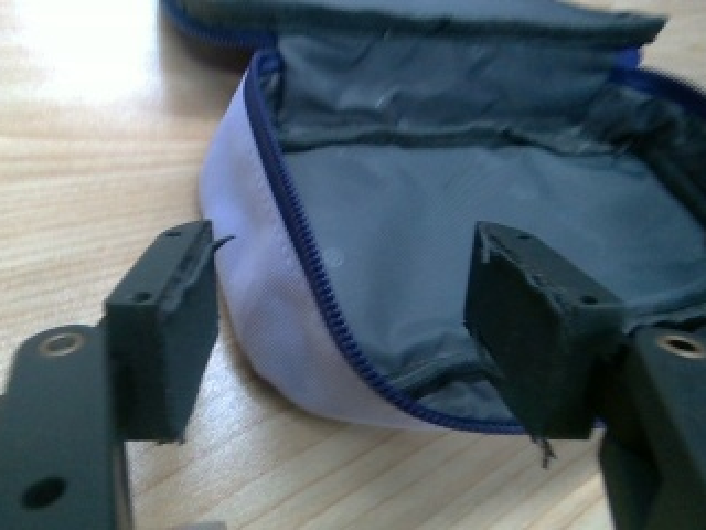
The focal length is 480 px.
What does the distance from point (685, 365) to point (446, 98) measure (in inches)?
6.09

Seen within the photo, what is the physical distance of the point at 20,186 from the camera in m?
0.13

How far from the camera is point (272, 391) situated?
12.8 centimetres

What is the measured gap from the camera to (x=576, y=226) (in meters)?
0.20

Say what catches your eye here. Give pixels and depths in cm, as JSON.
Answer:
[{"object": "blue zipper", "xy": [307, 259], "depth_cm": 10.1}]

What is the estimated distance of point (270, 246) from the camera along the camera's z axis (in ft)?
0.37

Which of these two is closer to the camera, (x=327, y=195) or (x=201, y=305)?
(x=201, y=305)

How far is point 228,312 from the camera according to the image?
135 mm

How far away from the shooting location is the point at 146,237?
13.9 centimetres

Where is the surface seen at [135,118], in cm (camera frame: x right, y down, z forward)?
(-7.6, -5.2, 16.2)

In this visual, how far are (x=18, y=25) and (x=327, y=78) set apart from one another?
116 mm

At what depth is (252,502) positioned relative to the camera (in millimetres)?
113

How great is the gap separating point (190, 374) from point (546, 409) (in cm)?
6.0

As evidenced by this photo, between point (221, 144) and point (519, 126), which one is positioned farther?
point (519, 126)

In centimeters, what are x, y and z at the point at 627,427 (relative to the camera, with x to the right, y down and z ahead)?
(3.9, 2.3, 7.1)

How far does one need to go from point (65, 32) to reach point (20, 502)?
0.612 feet

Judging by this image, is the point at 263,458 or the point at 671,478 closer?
the point at 671,478

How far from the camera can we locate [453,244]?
0.17 m
